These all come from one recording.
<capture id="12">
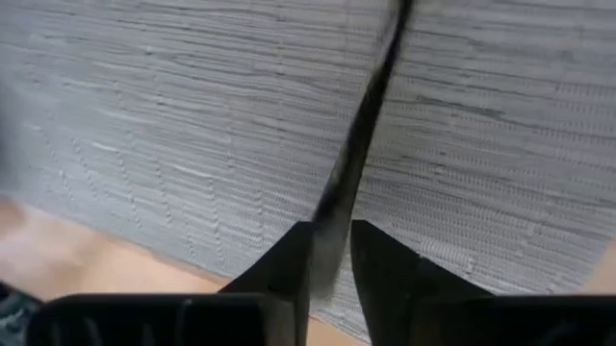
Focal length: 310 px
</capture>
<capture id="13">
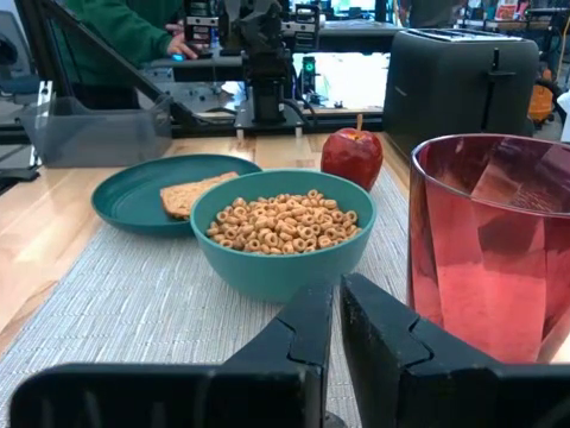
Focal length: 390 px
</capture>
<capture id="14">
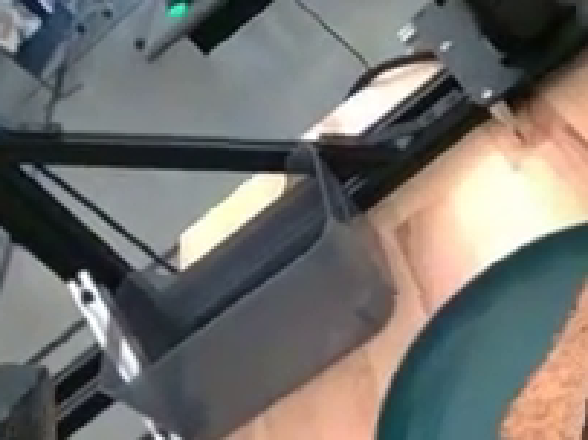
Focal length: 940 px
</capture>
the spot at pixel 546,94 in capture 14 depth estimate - 0.662 meters
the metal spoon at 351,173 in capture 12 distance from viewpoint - 0.107 meters
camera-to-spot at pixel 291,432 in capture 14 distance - 0.592 meters
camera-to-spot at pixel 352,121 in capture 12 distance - 0.098 meters
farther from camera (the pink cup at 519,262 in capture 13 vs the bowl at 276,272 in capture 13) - the bowl
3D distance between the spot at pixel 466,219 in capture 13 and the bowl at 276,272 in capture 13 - 0.148 meters
